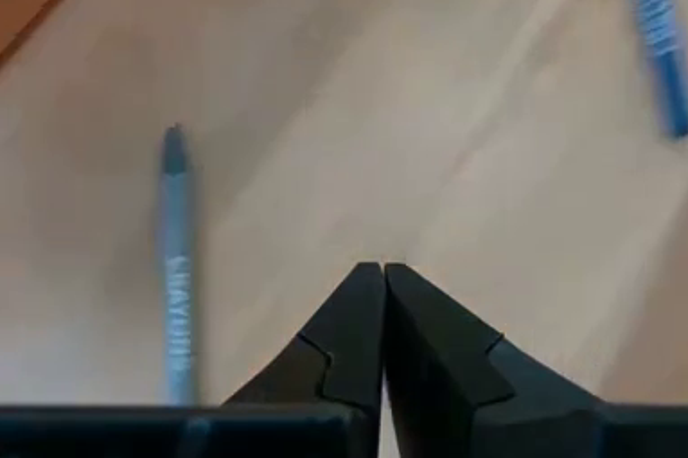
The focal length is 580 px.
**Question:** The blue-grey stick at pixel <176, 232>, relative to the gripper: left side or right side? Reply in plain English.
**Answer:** Measured against the claw, the blue-grey stick at pixel <176, 232> lies left.

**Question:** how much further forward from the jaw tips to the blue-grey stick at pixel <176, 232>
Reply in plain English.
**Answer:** The fingertips would draw level with the blue-grey stick at pixel <176, 232> after a forward move of 62 millimetres.

